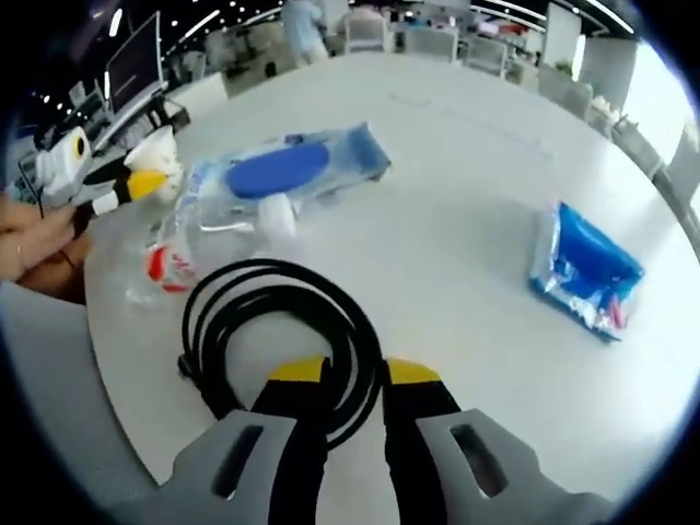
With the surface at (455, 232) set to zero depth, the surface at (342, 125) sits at 10.3 cm.
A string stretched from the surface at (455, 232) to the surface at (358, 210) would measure 7.8 cm.
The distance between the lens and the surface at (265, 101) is 37.8 cm.
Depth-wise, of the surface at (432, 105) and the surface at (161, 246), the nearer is the surface at (161, 246).
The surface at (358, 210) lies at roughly 18.2 cm from the camera.
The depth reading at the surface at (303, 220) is 18.0 cm.
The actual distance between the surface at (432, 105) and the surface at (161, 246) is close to 39.6 cm.
